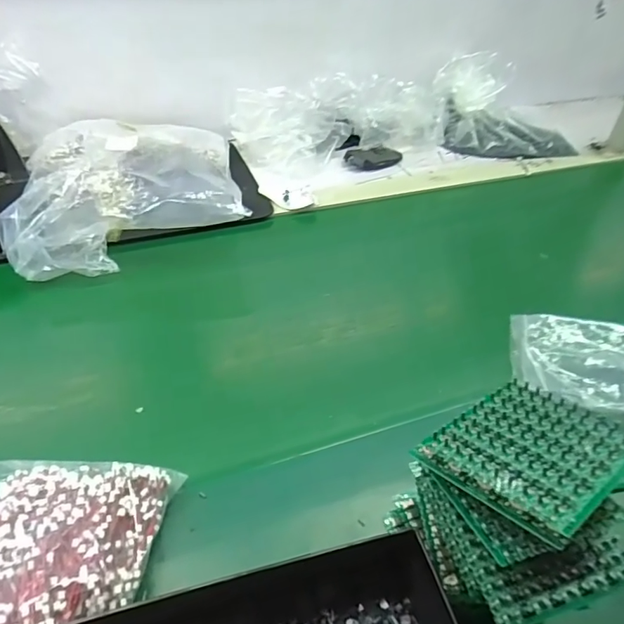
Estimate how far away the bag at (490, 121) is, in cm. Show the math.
Edges: (443, 146), (573, 147)
Real size ≈ 24.8 cm
Apparent size = √((573 - 443)² + (147 - 146)²) = 130 px
Focal length ≈ 490 px
Depth = focal length × real size / apparent size = 490 × 24.8 / 130 = 93.5 cm
